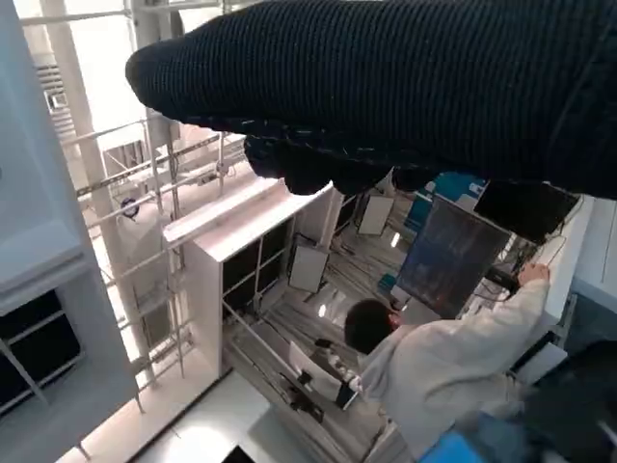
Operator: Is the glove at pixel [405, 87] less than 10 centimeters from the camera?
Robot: yep
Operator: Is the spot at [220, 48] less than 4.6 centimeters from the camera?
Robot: nope
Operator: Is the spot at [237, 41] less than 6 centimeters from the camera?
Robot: nope
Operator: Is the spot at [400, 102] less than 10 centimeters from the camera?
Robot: yep
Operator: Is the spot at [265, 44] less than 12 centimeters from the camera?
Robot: yep
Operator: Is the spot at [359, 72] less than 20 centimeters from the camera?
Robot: yep
